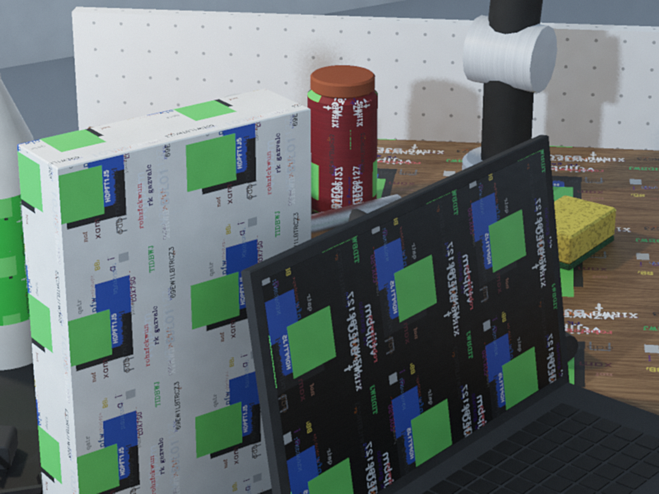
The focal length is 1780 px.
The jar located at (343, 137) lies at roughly 1.72 m from the camera.
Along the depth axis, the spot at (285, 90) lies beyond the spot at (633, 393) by 0.54 m.
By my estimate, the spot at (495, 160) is 1.31 m from the camera.
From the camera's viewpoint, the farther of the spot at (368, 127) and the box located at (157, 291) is the spot at (368, 127).
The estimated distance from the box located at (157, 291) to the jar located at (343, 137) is 0.58 m.
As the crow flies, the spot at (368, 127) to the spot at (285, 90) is 0.26 m.
